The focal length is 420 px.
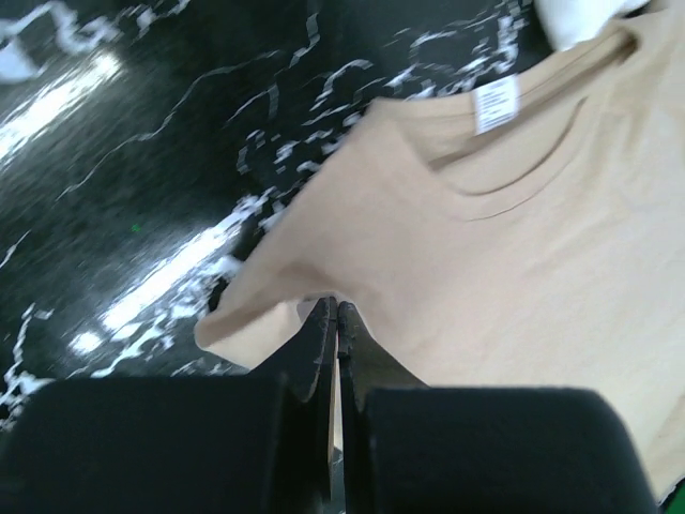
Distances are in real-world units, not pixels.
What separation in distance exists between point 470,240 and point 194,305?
191 mm

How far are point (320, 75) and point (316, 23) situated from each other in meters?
0.026

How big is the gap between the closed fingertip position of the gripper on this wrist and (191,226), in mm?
120

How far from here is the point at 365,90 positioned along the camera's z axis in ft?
0.781

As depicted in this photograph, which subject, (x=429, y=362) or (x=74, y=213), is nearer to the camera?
(x=74, y=213)

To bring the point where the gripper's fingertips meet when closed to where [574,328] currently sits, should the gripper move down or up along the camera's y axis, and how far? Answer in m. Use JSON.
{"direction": "down", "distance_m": 0.041}

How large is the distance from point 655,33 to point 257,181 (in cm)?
25.7

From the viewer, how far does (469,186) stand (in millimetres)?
285

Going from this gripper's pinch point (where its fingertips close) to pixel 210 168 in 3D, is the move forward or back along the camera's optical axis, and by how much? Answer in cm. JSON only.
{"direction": "forward", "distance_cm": 7.2}

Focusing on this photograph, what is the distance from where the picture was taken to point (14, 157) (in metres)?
0.190

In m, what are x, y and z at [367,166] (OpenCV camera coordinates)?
(0.014, -0.057, 0.251)

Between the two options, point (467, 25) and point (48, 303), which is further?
point (467, 25)

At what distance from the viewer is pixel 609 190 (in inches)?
13.13

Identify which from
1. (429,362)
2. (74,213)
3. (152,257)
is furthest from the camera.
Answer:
(429,362)

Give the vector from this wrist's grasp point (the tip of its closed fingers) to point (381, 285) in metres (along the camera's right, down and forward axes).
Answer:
(0.027, -0.003, 0.135)

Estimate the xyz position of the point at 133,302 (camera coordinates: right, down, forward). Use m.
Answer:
(-0.117, 0.023, 0.230)

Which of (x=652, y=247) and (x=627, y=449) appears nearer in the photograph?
(x=627, y=449)

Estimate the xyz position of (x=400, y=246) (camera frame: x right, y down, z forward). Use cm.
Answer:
(3.8, -0.9, 27.9)

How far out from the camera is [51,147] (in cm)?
19.4

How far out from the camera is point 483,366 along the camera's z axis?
0.346 meters

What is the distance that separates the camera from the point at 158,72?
19.9 centimetres

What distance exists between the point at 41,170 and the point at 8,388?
0.391 feet

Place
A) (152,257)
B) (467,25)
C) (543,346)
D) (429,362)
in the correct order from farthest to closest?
(543,346) → (429,362) → (467,25) → (152,257)

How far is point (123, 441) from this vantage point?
3.1 cm

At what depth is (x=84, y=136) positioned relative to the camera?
197 mm

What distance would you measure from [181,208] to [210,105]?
5.6 cm

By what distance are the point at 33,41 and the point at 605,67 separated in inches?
12.92
